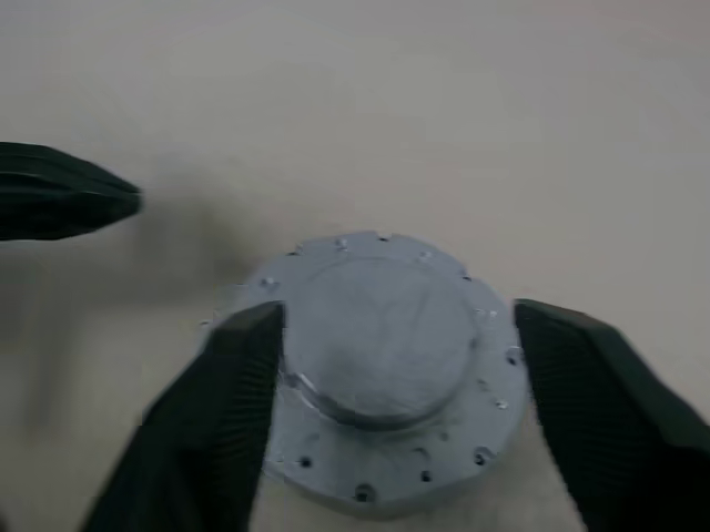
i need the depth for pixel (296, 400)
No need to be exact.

It's roughly 13 cm from the lens.

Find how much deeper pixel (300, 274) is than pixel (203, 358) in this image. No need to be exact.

About 8 cm.

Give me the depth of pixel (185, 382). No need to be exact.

Maybe 7 cm.

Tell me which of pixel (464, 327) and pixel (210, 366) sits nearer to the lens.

That would be pixel (210, 366).

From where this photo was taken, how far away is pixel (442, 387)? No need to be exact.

12 cm from the camera.

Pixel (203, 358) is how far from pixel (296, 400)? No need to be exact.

Close to 6 cm.

